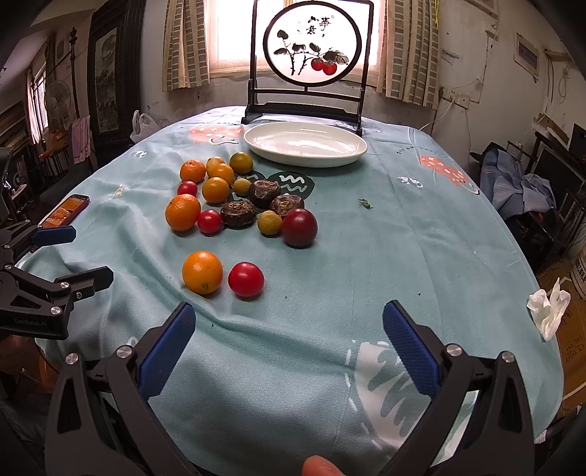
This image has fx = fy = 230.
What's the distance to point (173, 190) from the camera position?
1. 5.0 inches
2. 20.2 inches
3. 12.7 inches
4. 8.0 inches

3. 12.7 inches

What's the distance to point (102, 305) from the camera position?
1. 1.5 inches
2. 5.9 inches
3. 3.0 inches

2. 5.9 inches

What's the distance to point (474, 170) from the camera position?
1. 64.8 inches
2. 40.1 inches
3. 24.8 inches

2. 40.1 inches

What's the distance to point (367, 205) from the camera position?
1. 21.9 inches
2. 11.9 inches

2. 11.9 inches

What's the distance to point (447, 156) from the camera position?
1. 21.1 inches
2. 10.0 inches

1. 21.1 inches

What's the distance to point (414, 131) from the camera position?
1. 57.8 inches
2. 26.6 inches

2. 26.6 inches

